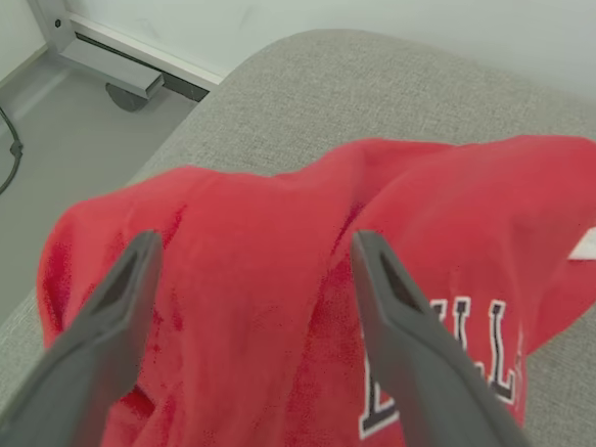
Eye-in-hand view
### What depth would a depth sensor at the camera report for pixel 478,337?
12.7 cm.

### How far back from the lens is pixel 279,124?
26.5 cm or so.

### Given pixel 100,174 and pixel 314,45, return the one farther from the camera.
Pixel 100,174 is farther.

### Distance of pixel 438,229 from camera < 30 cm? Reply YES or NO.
YES.

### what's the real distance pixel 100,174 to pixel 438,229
approx 60.0 cm

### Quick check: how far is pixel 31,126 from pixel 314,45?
Just about 55.4 cm.

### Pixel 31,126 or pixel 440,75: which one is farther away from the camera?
Pixel 31,126, it's more distant.

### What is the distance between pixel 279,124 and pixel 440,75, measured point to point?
Around 9.3 cm.

